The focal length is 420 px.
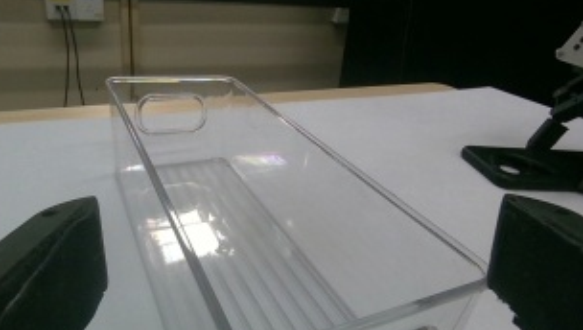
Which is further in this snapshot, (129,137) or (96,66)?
(96,66)

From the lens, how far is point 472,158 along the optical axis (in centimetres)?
42.9

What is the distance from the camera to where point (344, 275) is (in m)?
0.23

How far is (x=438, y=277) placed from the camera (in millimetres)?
169

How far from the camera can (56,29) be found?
4.204 feet

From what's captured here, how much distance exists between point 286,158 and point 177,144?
0.12 metres

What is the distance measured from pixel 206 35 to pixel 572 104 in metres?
1.38

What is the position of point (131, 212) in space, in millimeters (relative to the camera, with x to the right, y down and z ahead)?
(-108, 32, 272)

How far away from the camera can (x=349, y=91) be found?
694mm

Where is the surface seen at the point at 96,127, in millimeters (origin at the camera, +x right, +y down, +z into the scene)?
(-189, -36, 390)

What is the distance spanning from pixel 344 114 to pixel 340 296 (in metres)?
0.33

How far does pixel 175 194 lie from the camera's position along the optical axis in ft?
1.00

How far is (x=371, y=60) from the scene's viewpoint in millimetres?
1591

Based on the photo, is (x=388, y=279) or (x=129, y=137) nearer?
(x=388, y=279)

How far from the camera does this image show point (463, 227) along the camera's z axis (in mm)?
321

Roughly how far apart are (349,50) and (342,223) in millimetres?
1373

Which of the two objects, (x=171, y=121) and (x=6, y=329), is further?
(x=171, y=121)
